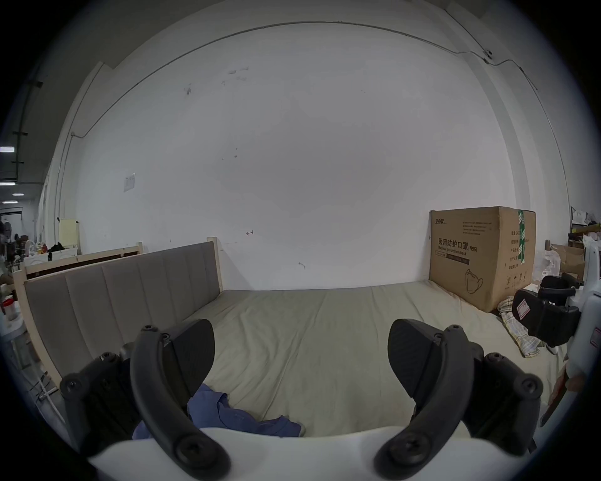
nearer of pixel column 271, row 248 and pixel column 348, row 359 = Pixel column 348, row 359.
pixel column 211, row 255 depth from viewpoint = 1.06 metres.
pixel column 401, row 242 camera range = 1.07 metres.
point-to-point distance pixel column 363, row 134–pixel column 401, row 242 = 0.76 metres.
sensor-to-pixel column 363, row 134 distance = 1.01 metres.
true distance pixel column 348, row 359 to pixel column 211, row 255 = 0.98 metres.
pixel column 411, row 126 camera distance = 0.96 metres.
